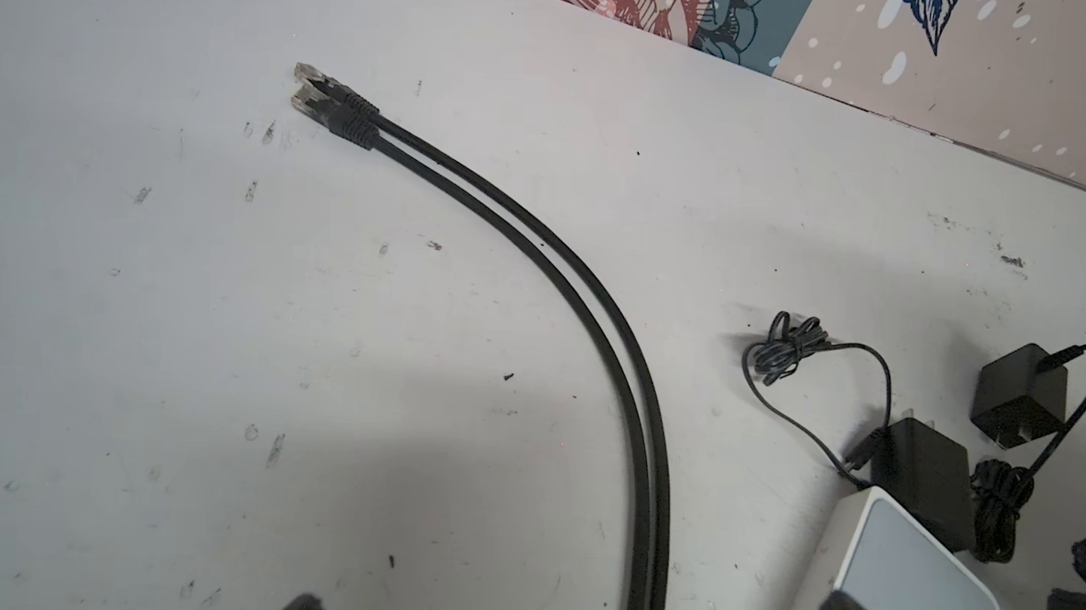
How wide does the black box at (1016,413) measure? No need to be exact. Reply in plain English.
The black box at (1016,413) is roughly 6 cm across.
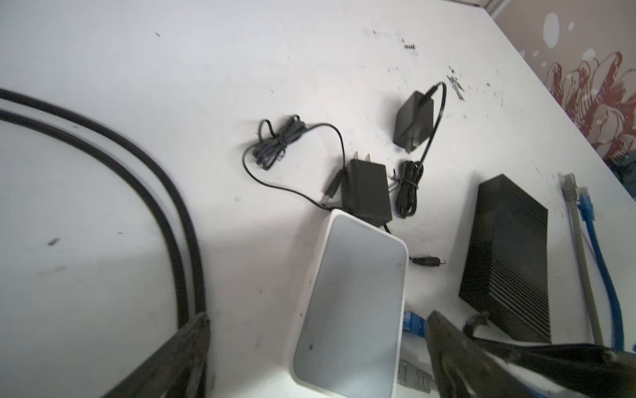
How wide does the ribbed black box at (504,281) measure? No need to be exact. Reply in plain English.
The ribbed black box at (504,281) is roughly 8 cm across.
